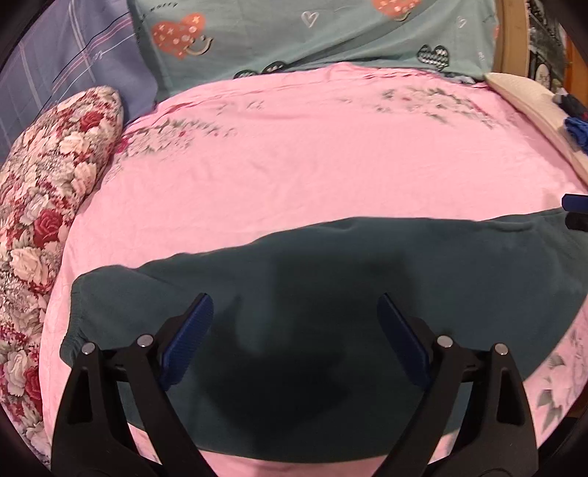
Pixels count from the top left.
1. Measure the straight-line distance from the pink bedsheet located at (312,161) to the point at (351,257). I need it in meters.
Approximately 0.150 m.
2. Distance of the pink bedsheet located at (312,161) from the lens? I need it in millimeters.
Roughly 252 mm.
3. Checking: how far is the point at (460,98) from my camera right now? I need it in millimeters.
Somewhere near 383 mm.
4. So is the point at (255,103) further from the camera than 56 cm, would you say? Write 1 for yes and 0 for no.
0
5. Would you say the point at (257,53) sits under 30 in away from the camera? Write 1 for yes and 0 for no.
1
